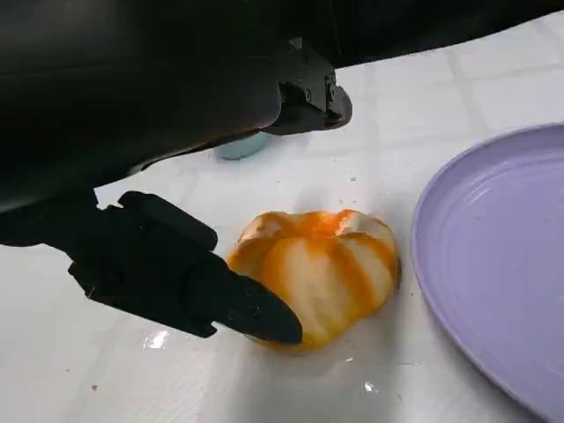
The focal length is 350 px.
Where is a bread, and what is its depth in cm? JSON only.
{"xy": [317, 274], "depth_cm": 17.8}
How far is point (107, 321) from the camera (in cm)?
25.6
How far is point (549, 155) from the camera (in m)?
0.227
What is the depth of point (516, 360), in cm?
15.9
